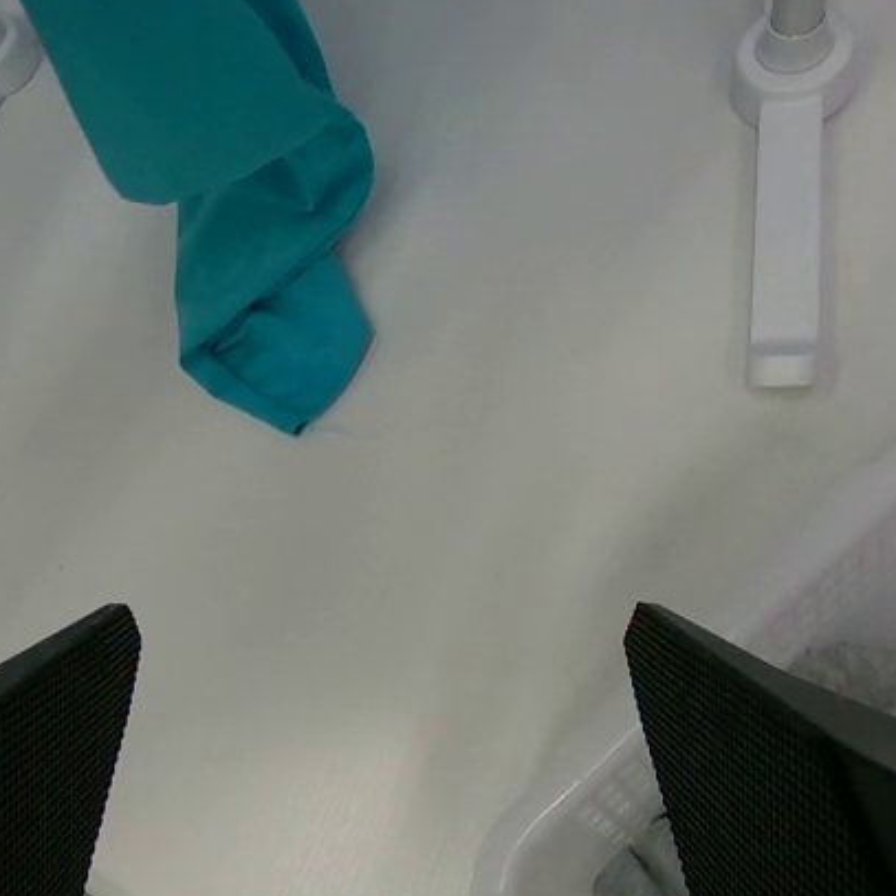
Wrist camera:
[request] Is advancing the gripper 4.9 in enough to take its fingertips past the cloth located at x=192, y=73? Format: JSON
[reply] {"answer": false}
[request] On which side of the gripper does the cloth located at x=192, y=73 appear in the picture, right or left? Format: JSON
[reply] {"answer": "left"}
